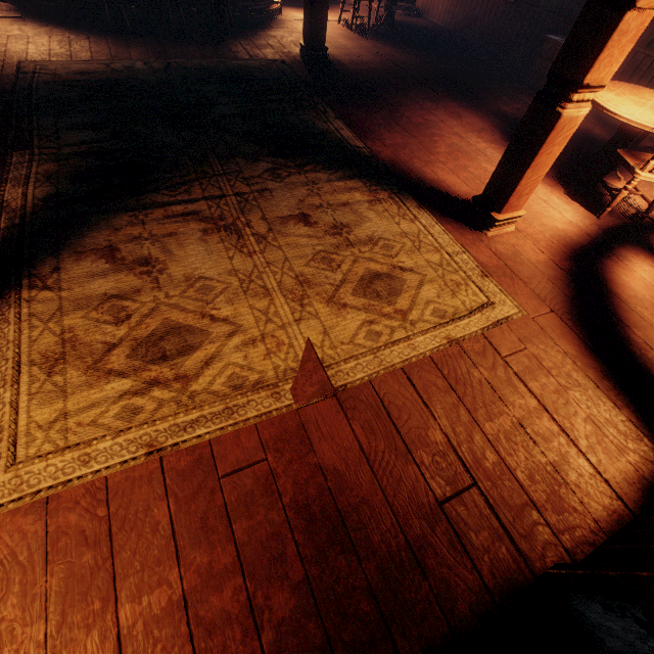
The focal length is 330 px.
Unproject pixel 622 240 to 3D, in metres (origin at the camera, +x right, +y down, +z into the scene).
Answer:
(3.06, -0.89, 3.38)

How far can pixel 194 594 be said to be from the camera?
1387mm

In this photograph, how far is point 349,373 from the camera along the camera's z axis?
207cm

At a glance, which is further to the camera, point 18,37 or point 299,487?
point 18,37

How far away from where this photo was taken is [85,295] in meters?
2.16

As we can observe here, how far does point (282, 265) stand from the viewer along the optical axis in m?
2.54

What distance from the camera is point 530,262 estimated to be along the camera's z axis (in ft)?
9.80

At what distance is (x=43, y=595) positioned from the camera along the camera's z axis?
133 centimetres

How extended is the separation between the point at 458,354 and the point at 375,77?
5.28 meters

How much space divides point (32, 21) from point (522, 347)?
807 cm

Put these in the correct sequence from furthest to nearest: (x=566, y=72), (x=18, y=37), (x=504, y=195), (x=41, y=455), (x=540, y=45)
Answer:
(x=540, y=45) → (x=18, y=37) → (x=504, y=195) → (x=566, y=72) → (x=41, y=455)

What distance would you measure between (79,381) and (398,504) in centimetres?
186

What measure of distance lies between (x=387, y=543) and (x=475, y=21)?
1008 centimetres

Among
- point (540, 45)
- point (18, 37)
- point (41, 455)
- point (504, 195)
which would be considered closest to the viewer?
point (41, 455)

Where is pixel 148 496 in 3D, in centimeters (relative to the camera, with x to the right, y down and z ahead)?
(-86, 81, 157)

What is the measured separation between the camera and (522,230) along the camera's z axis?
327 centimetres

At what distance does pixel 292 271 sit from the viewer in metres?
2.52

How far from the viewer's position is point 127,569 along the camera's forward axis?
1407 millimetres

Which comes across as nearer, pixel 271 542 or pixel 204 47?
pixel 271 542

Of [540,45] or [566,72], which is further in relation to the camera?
[540,45]

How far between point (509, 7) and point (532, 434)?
8.72 meters

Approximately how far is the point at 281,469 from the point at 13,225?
8.85ft

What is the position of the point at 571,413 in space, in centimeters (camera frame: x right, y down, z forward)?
(158, 56, 212)
